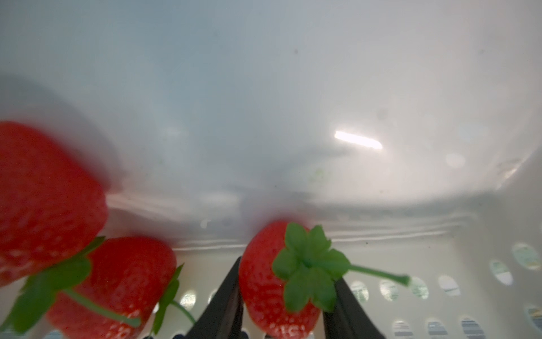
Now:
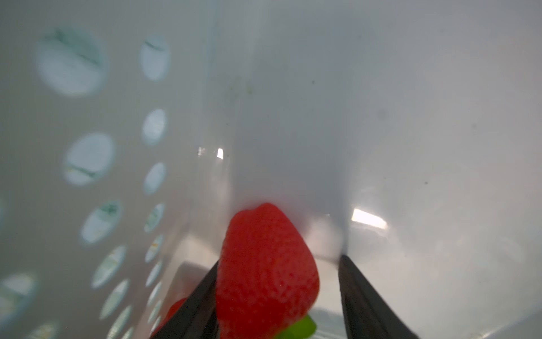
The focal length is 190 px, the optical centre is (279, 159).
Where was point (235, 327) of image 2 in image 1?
moved
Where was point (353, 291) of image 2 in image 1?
on the gripper
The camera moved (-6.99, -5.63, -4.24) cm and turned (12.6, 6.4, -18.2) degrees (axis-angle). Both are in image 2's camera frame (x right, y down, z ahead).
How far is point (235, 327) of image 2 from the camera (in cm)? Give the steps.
Match in image 1: it moved, so can't triangulate
Depth by eye ≈ 6.6 cm
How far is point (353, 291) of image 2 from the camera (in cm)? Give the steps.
Match in image 1: it moves with the camera, so can't triangulate
Depth by eye ≈ 7.4 cm
